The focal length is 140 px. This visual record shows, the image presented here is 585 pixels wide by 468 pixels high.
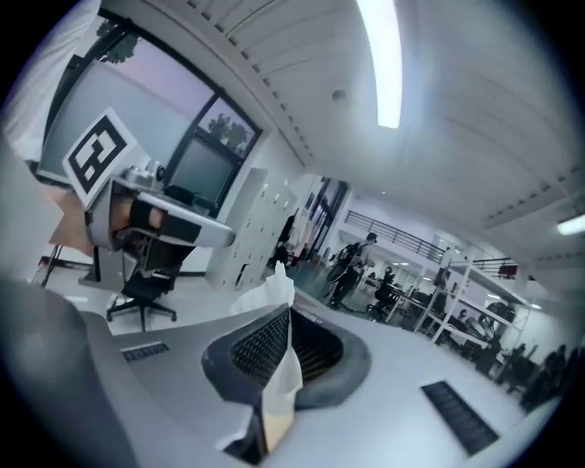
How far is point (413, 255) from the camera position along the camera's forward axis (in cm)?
379.8

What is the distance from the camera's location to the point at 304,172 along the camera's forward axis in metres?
2.975

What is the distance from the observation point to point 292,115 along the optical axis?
1763 millimetres

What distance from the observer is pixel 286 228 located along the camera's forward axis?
3.010 meters

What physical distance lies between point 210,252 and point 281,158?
1990 millimetres

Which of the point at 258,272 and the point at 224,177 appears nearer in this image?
the point at 224,177

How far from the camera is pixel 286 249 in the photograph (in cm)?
326.2

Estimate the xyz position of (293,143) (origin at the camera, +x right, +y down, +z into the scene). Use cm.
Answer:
(4.5, -167.8, 224.3)

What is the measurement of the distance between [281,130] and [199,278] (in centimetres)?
268.5

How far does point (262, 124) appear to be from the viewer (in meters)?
1.838

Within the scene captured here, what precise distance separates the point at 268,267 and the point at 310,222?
1.475 meters

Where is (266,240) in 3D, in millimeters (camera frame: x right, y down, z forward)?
(-410, 77, 2248)

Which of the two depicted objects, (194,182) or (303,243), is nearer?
(194,182)

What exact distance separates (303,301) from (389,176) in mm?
2687

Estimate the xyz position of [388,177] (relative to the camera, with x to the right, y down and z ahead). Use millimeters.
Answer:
(1711, -1037, 2056)

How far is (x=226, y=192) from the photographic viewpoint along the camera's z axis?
2.022m

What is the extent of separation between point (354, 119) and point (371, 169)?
106.1 centimetres

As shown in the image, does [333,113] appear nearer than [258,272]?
Yes

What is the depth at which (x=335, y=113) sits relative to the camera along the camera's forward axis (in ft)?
4.635

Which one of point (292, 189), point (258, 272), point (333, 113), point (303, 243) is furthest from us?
point (303, 243)

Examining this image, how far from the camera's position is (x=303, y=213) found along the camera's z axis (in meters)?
3.225

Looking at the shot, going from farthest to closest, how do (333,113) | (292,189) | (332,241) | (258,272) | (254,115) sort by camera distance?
(332,241) > (292,189) > (258,272) > (254,115) > (333,113)

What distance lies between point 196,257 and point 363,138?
297.7 centimetres
